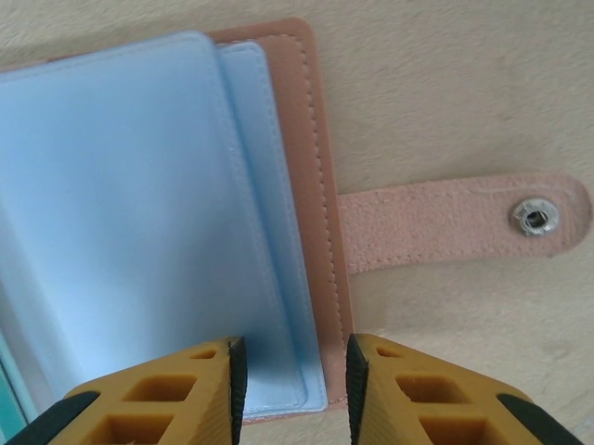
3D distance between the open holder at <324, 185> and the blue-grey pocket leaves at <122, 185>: 4.9 cm
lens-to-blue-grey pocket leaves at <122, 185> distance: 8.7 cm
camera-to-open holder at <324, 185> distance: 9.2 cm
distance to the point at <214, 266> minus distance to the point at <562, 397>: -2.1 cm
